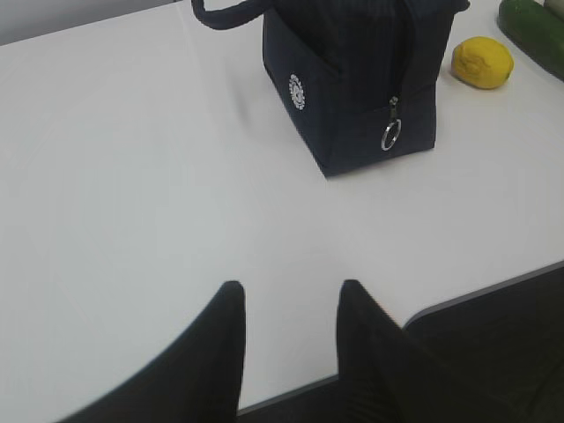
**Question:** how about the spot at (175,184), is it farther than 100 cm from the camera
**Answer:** No

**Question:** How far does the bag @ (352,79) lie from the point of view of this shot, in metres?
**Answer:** Estimated at 0.361 m.

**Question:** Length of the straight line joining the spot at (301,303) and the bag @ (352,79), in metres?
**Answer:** Best guess: 0.193 m.

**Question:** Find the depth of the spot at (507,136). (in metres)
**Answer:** Looks like 0.465 m.

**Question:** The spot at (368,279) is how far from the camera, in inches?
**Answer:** 14.8 in, roughly.

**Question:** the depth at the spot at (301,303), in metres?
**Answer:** 0.369 m.

